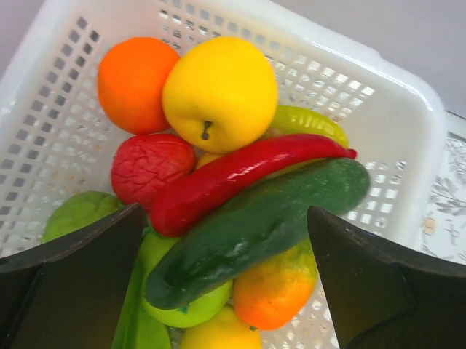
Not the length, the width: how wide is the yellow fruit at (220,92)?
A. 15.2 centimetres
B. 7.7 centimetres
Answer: B
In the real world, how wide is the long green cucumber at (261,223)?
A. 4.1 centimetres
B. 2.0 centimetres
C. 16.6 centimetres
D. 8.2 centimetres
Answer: A
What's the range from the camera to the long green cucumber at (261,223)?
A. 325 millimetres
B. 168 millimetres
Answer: B
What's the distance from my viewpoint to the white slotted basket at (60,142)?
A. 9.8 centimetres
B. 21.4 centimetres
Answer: B
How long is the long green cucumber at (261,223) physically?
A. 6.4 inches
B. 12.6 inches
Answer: A
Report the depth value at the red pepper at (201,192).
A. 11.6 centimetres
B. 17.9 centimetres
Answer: B
